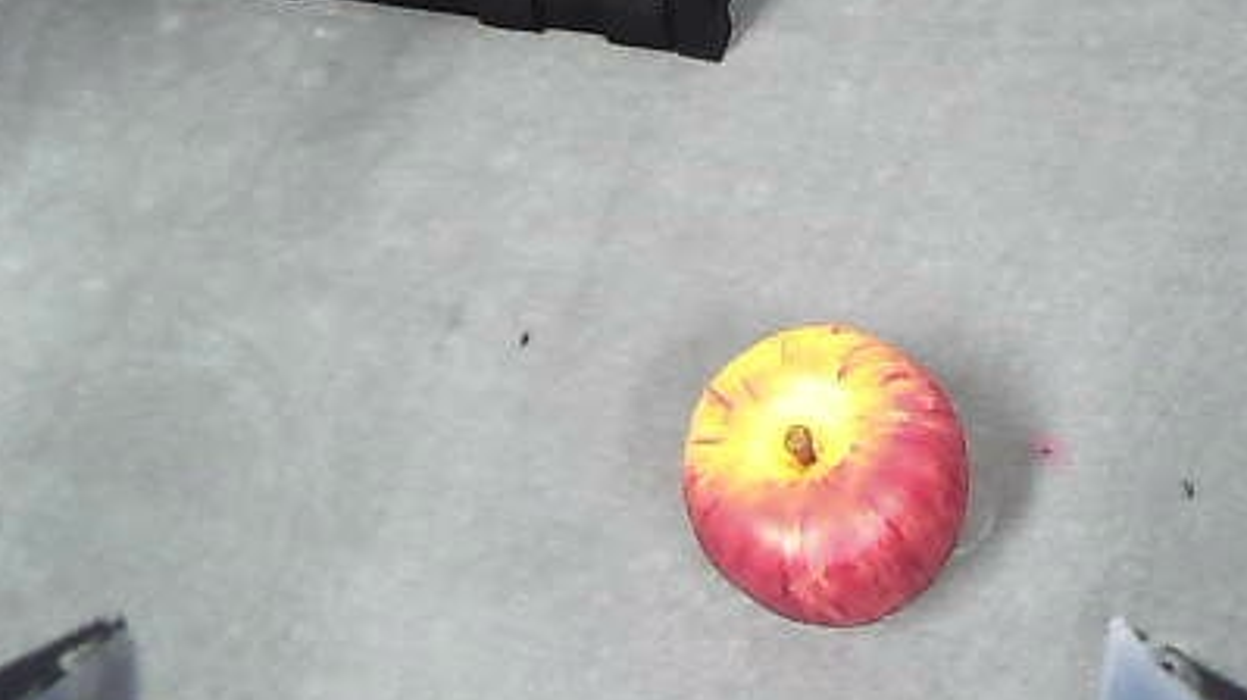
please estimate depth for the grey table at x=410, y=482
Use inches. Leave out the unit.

16.5

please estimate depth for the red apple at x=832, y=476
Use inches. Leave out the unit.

13.0

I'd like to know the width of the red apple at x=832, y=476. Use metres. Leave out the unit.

0.069

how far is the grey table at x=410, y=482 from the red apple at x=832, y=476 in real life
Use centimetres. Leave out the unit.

14.5

